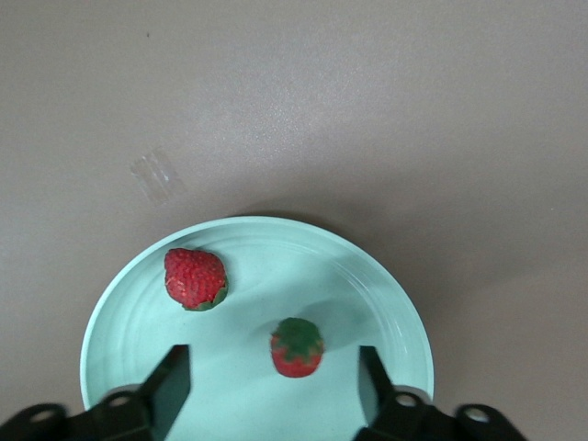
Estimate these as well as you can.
<question>jaws left of the red strawberry at (197,284)? Yes or no?</question>
<answer>No</answer>
<question>To get to the plate at (290,268) in this view, which way must the red strawberry at (197,284) slide, left or right?</question>
<answer>Right</answer>
<question>If the goal is to close the gap to the red strawberry at (197,284), should the gripper travel up or down in the image?</question>
<answer>Up</answer>
